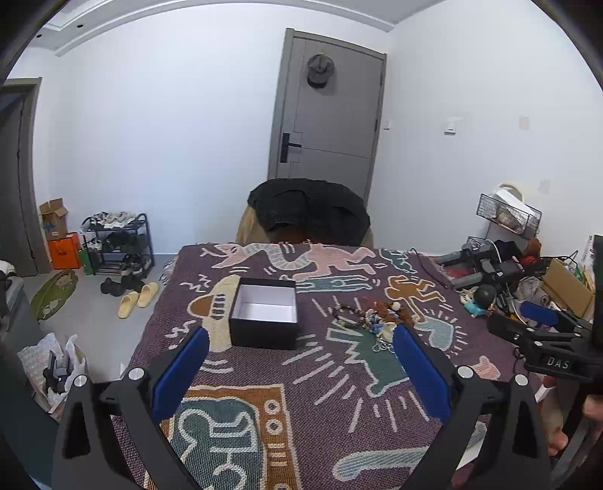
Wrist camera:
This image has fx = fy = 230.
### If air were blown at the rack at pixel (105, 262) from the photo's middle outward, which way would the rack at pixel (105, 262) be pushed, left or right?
Left

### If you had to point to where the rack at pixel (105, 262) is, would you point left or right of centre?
Left

